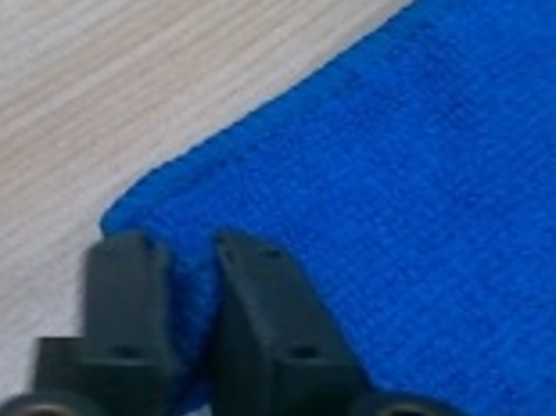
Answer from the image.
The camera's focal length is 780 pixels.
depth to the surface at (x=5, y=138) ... 12.4 cm
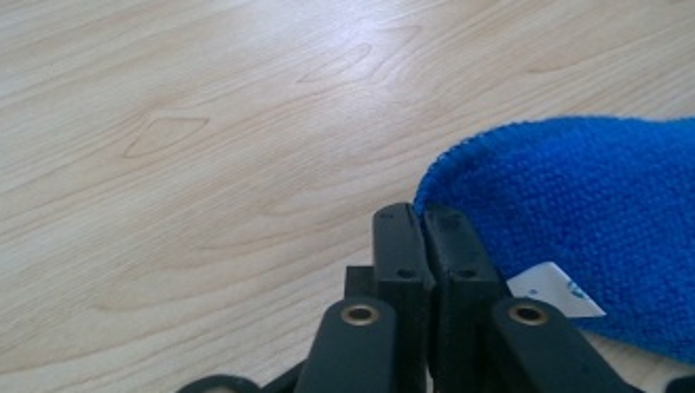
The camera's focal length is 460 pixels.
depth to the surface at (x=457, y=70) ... 18.3 cm
